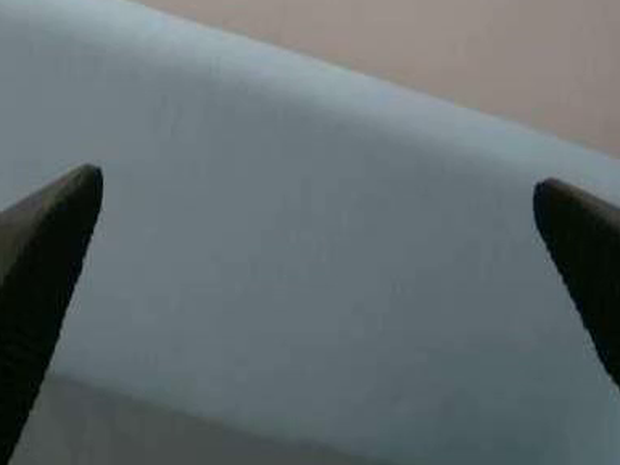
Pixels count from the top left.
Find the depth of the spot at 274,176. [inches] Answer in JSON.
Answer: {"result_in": 13.7}
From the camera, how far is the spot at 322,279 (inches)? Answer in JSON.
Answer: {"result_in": 15.5}
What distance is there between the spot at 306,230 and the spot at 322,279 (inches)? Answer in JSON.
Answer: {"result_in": 1.6}
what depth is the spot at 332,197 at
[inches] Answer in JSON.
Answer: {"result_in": 13.9}
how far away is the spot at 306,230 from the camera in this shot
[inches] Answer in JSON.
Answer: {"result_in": 14.3}
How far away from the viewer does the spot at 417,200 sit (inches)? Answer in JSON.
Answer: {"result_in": 14.0}
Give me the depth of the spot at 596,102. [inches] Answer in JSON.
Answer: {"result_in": 31.0}
